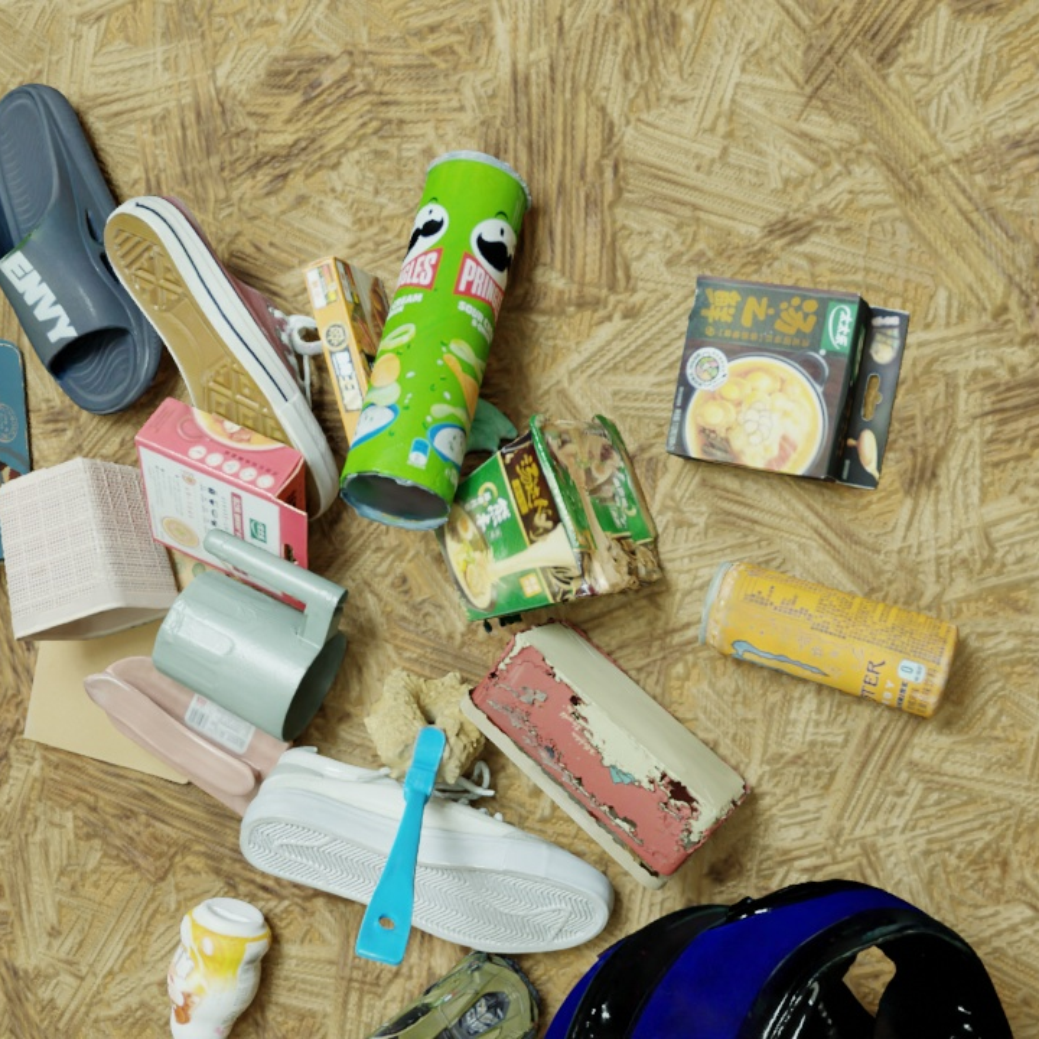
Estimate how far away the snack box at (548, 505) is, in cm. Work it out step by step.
Opposite edges: (441, 550), (639, 484)
Real span across the view ~ 13.1 cm
Apparent span = sqrt((639 - 441)**2 + (550 - 484)**2) = 209 px
Focal length ~ 1320 px
Distance from the camera = focal length * real span / apparent span = 1320 * 13.1 / 209 = 82.7 cm
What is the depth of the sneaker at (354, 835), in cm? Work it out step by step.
Opposite edges: (255, 793), (608, 924)
Real span across the view ~ 24.6 cm
Apparent span = sqrt((608 - 255)**2 + (924 - 793)**2) = 377 px
Distance from the camera = focal length * real span / apparent span = 1320 * 24.6 / 377 = 86.1 cm
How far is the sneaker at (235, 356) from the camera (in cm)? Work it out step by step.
Opposite edges: (139, 196), (323, 512)
Real span across the view ~ 24.9 cm
Apparent span = sqrt((323 - 139)**2 + (512 - 196)**2) = 366 px
Distance from the camera = focal length * real span / apparent span = 1320 * 24.9 / 366 = 89.8 cm
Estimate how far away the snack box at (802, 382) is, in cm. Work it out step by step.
Opposite edges: (681, 361), (895, 396)
Real span across the view ~ 13.3 cm
Apparent span = sqrt((895 - 681)**2 + (396 - 361)**2) = 217 px
Distance from the camera = focal length * real span / apparent span = 1320 * 13.3 / 217 = 80.9 cm
